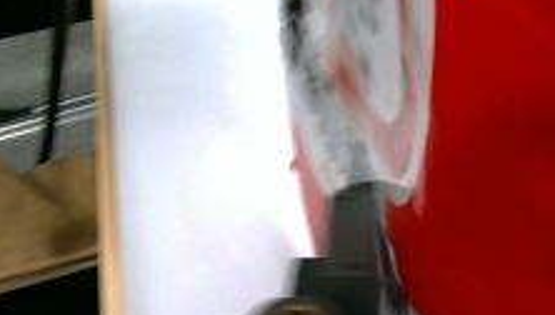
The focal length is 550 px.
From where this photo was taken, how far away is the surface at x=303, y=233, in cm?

Around 26 cm

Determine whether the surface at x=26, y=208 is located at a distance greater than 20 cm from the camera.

Yes

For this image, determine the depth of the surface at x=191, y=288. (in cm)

Around 25 cm

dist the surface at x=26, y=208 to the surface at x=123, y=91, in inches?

Around 4 in

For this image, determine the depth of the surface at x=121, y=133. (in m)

Around 0.34 m

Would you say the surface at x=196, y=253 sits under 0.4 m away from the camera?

Yes

